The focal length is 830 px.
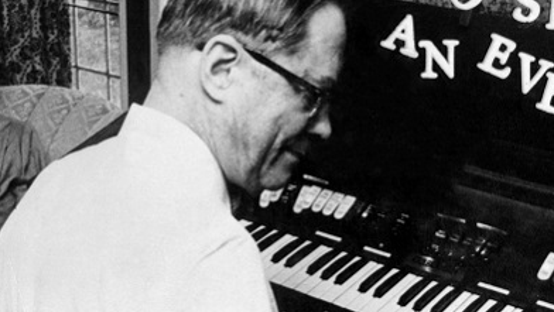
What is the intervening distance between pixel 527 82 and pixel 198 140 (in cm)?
74

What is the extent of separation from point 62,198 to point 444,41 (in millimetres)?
837

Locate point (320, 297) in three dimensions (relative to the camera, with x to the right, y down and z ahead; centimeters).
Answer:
(8, 26, 152)

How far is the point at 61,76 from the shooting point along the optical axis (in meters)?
2.06

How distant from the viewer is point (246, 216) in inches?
67.7

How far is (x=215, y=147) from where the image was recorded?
1101mm

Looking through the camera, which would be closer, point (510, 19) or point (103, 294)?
point (103, 294)

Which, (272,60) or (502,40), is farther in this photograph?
(502,40)

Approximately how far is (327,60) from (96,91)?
1.05 meters

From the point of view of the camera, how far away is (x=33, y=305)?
104cm

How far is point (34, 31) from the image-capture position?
188 centimetres

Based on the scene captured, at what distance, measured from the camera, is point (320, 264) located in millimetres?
1593

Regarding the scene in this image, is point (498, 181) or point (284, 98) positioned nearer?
point (284, 98)

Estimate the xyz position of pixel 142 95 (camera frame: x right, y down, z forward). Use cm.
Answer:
(-32, -14, 193)

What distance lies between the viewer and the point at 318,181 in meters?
1.71

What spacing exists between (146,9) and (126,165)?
0.94m

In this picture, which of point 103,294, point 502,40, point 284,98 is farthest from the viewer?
point 502,40

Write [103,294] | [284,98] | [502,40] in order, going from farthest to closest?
[502,40]
[284,98]
[103,294]

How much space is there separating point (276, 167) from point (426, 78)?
1.80 ft

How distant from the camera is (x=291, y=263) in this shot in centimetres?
160

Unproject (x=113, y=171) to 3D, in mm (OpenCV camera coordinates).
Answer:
(-203, 19, 1023)

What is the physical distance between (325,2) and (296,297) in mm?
648

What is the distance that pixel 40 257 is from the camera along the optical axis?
3.39ft
